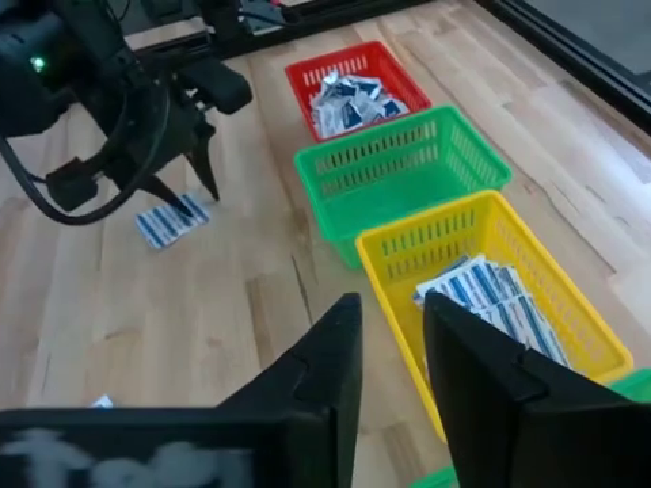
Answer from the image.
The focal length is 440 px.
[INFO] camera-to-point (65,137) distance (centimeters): 59.4
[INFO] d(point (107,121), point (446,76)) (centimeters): 37.6
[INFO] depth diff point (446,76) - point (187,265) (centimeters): 11.7
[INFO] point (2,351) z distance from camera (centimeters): 38.6
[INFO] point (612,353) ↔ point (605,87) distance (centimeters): 33.8
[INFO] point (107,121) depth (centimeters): 35.3
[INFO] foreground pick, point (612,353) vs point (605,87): point (612,353)
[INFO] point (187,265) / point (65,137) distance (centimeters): 32.2
